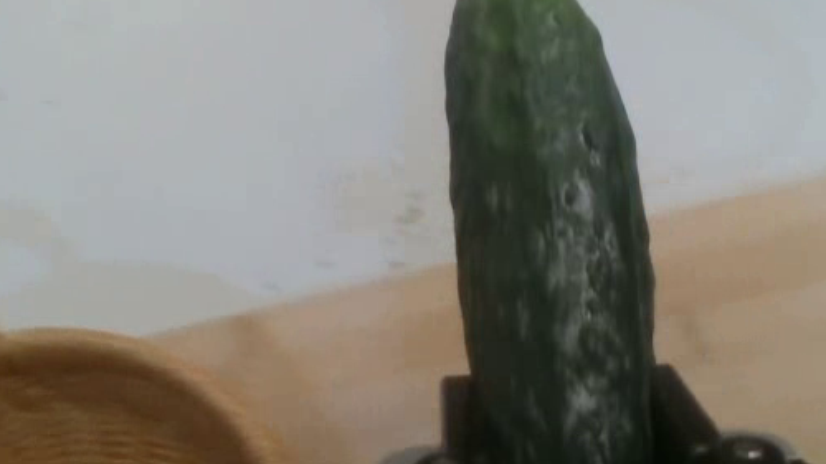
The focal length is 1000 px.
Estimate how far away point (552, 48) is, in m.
0.173
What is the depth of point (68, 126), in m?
0.562
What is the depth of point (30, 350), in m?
0.400
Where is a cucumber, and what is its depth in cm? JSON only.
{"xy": [552, 236], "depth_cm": 16.4}
